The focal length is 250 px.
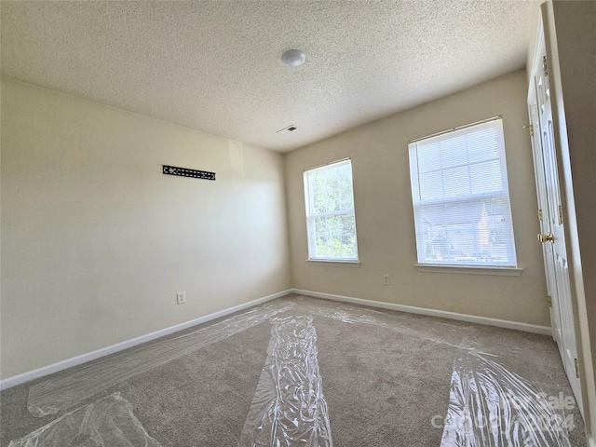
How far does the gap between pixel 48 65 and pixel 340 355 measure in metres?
3.29

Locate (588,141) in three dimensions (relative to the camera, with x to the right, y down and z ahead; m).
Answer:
(1.25, -0.36, 1.09)

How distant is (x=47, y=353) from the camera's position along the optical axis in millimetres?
2143

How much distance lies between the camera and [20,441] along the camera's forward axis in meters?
1.40

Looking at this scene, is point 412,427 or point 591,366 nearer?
point 591,366

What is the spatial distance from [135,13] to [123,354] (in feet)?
9.09

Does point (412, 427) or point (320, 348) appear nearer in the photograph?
point (412, 427)

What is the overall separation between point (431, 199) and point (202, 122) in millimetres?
2905

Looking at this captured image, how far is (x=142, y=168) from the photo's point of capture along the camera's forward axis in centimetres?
283

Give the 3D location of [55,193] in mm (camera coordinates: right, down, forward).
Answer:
(-2164, -270, 2256)

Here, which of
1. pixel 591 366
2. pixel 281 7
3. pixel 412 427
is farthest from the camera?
pixel 281 7

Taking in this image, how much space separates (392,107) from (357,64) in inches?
40.8

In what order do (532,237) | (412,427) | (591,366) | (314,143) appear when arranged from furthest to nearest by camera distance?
(314,143), (532,237), (412,427), (591,366)

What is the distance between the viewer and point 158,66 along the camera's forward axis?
6.73ft

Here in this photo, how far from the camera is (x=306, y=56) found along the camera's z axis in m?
2.04

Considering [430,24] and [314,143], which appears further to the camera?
[314,143]

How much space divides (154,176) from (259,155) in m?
1.67

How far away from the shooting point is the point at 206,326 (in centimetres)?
302

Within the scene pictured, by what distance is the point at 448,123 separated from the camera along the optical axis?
2803 mm

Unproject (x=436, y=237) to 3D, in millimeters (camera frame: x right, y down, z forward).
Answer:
(1603, 157, 2932)

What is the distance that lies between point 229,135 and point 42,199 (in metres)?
2.13

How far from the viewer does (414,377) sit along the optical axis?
177 cm

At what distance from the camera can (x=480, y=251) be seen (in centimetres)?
263
